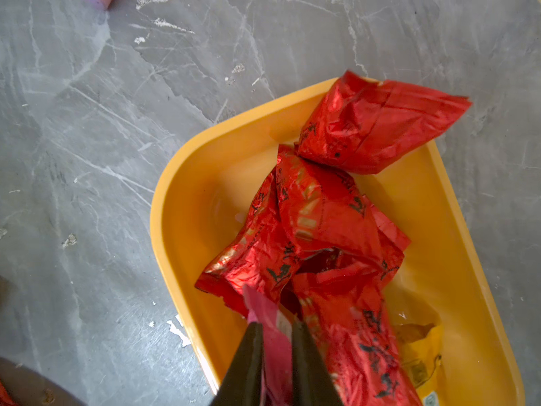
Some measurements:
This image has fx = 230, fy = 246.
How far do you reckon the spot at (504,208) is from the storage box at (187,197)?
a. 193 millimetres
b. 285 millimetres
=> b
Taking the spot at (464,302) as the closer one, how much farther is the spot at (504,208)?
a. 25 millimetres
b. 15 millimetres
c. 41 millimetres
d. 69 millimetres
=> d
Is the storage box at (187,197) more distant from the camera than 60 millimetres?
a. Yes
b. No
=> a
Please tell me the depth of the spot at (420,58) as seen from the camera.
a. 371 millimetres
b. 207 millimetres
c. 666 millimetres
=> b
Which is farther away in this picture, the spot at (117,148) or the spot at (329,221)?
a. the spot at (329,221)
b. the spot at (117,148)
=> b
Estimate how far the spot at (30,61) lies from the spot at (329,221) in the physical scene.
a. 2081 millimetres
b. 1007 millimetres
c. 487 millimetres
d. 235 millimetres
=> d
